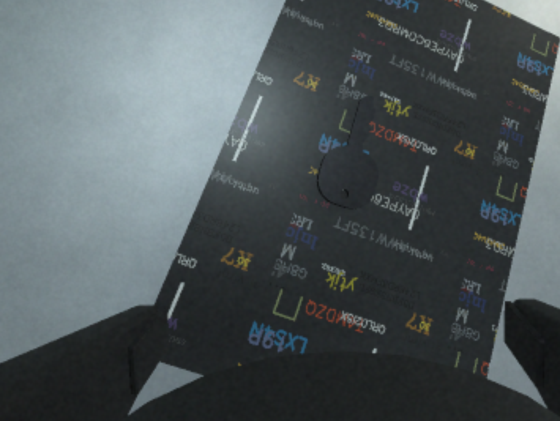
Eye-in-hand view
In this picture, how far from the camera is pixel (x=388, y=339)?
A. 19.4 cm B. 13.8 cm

A

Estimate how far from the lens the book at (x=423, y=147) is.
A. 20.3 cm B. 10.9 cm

A

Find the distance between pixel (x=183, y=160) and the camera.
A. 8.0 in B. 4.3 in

A

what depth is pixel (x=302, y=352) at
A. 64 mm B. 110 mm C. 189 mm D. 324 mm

C

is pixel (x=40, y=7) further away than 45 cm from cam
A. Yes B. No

B

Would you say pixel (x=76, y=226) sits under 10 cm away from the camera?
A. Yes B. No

B

